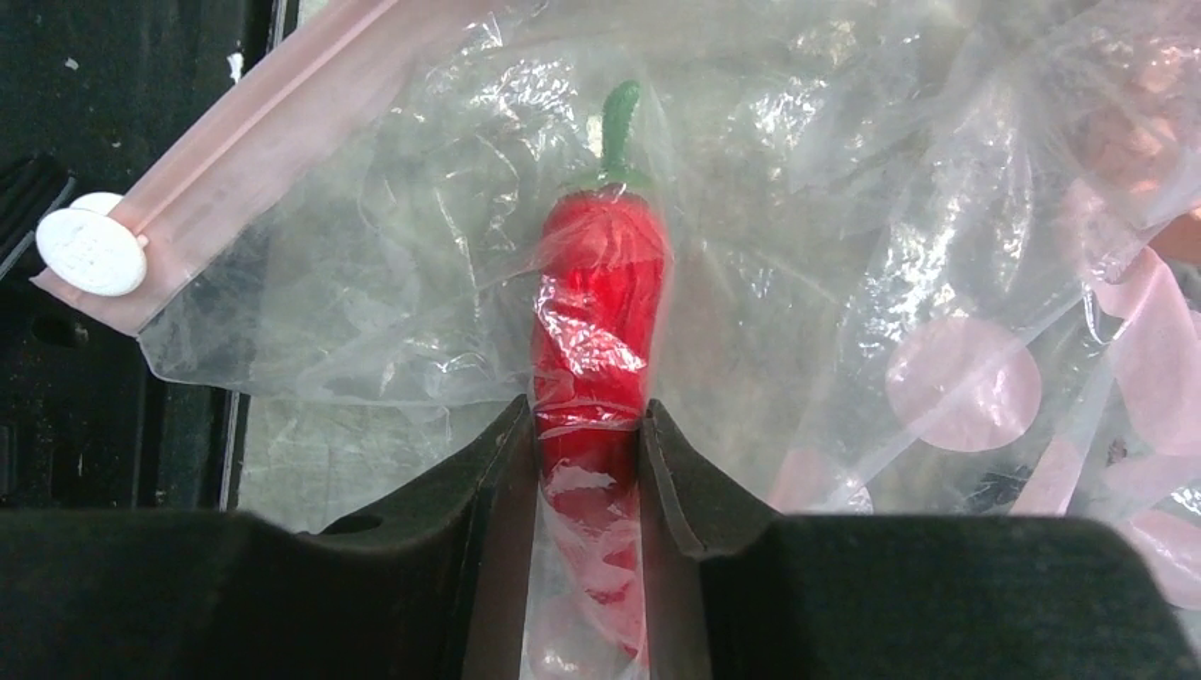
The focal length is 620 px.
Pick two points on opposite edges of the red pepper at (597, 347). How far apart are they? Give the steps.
Real size ≈ 11.7 cm
Edge pixels: (581, 589), (615, 91)
Size in the image = sqrt((615 - 581)^2 + (589 - 91)^2) = 499 px
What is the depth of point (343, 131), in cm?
13.8
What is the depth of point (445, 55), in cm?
14.1
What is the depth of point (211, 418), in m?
0.16
